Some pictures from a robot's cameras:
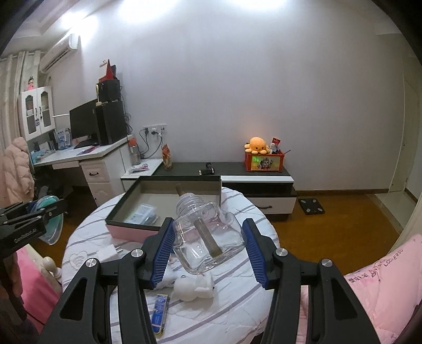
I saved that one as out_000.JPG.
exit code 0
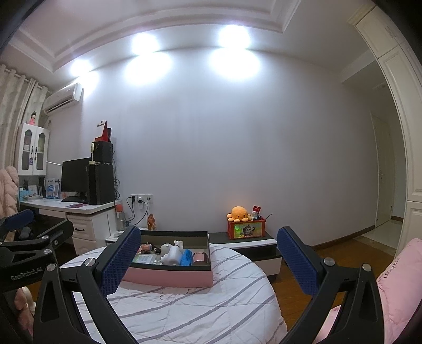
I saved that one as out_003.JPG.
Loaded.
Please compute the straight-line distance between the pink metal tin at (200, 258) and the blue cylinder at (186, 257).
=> Approximately 1.6 in
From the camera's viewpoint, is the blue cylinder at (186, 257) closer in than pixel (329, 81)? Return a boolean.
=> True
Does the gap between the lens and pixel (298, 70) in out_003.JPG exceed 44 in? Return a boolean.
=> True
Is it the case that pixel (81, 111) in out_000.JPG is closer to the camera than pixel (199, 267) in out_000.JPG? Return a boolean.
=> False
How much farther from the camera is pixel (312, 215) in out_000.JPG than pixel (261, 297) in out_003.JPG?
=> 43.0 in
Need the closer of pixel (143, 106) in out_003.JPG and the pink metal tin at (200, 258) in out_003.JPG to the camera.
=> The pink metal tin at (200, 258) in out_003.JPG
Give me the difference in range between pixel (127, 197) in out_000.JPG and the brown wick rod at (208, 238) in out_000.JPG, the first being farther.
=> Approximately 13.1 in
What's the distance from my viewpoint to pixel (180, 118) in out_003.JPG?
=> Approximately 60.2 in
